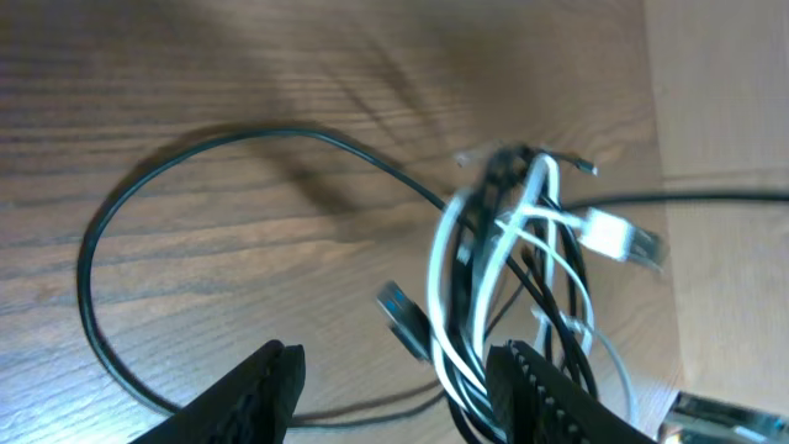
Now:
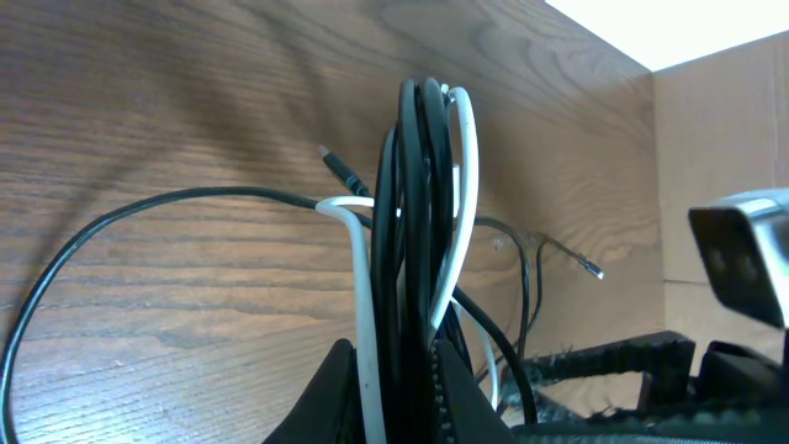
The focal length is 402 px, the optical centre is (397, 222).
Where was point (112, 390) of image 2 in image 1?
out of view
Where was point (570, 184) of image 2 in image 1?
[549, 75]
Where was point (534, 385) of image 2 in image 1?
moved
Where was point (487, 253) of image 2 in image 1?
[452, 170]
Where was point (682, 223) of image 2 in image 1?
[680, 111]
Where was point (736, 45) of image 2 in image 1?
out of view
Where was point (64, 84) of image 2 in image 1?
out of view
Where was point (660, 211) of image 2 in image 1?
[654, 100]
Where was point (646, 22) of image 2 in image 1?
out of view
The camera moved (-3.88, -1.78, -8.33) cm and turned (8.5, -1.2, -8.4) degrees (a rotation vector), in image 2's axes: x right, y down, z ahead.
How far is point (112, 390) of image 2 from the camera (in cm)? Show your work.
Same point in image 1: out of view, so can't triangulate
Estimated depth ≈ 20.5 cm
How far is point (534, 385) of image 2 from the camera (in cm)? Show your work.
Same point in image 1: it moved, so can't triangulate
Estimated depth ≈ 17.8 cm
